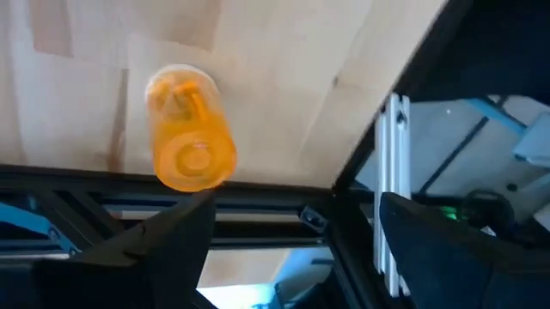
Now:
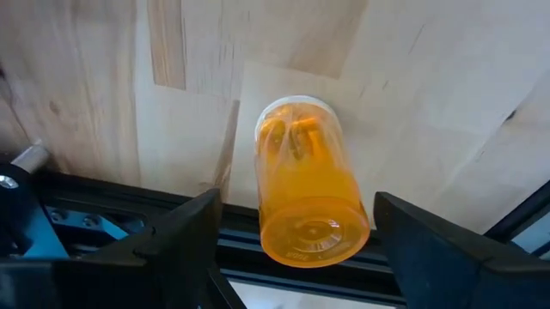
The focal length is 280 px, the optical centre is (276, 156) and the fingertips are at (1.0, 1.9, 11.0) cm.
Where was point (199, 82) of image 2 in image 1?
[86, 51]
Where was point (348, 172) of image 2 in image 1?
[220, 116]
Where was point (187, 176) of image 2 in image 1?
[80, 149]
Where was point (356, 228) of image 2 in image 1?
[226, 149]
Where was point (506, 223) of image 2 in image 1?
[350, 164]
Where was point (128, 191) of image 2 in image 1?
[10, 170]
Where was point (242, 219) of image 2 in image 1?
[141, 184]
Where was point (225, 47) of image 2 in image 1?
[109, 20]
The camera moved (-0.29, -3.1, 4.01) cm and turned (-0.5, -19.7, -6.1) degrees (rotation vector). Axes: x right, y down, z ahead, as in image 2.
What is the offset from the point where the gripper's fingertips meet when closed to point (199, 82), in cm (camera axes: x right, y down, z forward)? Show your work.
In image 1: (86, 51)
Lens distortion: small
With the camera's turn undone = (86, 51) rotated by (0.5, 19.7, 6.1) degrees = (213, 51)
Disparity in y = 51 - 82 = -31 px
Pixels from centre = 51 - 156 = -105 px
Depth = (focal length * move down - pixels from centre * move ahead) / disparity = (280 * (-3.1) - (-105) * 4.01) / (-31) = (-868 - (-421.05)) / (-31) = -446.95 / (-31) = 14.4 cm
Right of the camera = (x - centre x) * depth / focal length = (199 - 276) * 14.4 / 280 = -4.0 cm
Down from the camera = (y - centre y) * depth / focal length = (82 - 156) * 14.4 / 280 = -3.8 cm
From the fingertips = (right, down, depth) - fingertips = (-4.0, -3.8, 14.4) - (1.0, 1.9, 11.0) = (-5.0, -5.7, 3.4) cm
If I closed now, would that point be between the fingertips? no
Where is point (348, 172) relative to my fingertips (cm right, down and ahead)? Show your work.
In image 1: (220, 116)
Lens distortion: small
With the camera's turn undone = (220, 116) rotated by (0.5, 19.7, 6.1) degrees = (322, 113)
Disparity in y = 113 - 172 = -59 px
Pixels from centre = 113 - 156 = -43 px
Depth = (focal length * move down - pixels from centre * move ahead) / disparity = (280 * (-3.1) - (-43) * 4.01) / (-59) = (-868 - (-172.43)) / (-59) = -695.57 / (-59) = 11.8 cm
Right of the camera = (x - centre x) * depth / focal length = (348 - 276) * 11.8 / 280 = 3.0 cm
Down from the camera = (y - centre y) * depth / focal length = (172 - 156) * 11.8 / 280 = 0.7 cm
From the fingertips = (right, down, depth) - fingertips = (3.0, 0.7, 11.8) - (1.0, 1.9, 11.0) = (2.0, -1.2, 0.8) cm
If I closed now, would that point be between the fingertips? maybe
